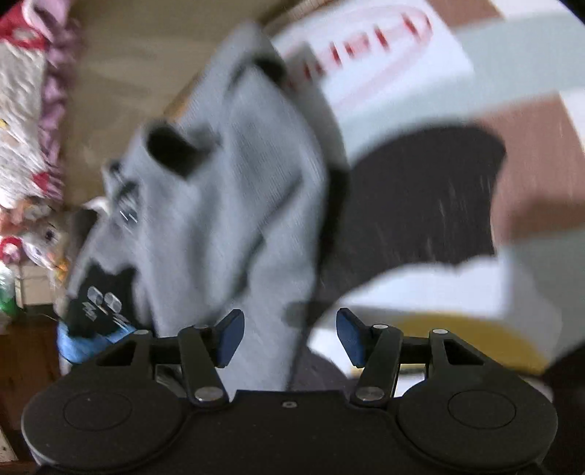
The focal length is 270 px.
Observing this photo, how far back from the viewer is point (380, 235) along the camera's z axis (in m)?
0.150

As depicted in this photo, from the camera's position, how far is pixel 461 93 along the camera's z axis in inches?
4.35

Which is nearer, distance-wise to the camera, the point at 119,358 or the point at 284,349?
the point at 119,358

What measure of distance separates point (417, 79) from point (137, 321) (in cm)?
30.3

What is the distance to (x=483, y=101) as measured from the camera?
0.102 metres

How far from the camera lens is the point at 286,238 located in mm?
175

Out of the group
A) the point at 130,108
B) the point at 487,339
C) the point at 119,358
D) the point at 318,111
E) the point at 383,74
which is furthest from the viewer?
the point at 130,108

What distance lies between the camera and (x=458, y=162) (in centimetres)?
11.8

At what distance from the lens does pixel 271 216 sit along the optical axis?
178 millimetres

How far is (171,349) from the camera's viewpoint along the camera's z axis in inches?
3.26

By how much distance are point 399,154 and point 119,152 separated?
542 millimetres

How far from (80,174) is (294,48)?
58.6 centimetres

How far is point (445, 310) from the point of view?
4.94 inches

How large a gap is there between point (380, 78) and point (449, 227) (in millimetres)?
107

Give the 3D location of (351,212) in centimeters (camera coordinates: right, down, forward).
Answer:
(3.7, -2.7, 16.4)

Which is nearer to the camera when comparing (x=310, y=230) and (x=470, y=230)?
(x=470, y=230)

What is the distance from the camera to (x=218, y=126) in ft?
0.601

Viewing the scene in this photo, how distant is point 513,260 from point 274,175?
0.480 ft

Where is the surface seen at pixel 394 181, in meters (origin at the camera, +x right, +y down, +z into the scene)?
(0.059, -0.043, 0.145)

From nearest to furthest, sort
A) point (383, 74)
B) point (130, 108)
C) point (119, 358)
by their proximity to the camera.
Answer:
1. point (119, 358)
2. point (383, 74)
3. point (130, 108)

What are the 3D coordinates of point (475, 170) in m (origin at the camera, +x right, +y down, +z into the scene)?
(0.095, -0.044, 0.112)

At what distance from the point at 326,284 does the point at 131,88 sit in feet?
1.239

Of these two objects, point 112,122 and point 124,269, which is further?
point 112,122
